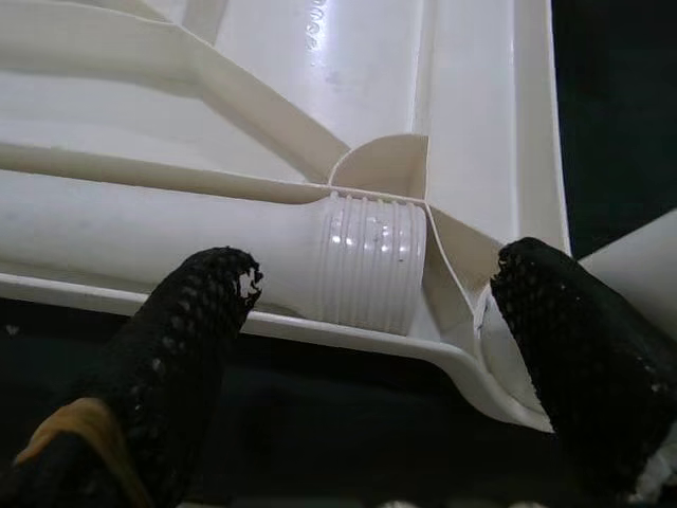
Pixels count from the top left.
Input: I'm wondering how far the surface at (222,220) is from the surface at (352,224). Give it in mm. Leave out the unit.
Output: 40
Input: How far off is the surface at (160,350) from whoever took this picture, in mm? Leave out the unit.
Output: 62
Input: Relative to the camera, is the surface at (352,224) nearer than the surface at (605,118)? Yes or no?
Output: yes
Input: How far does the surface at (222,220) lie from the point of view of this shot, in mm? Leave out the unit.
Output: 131
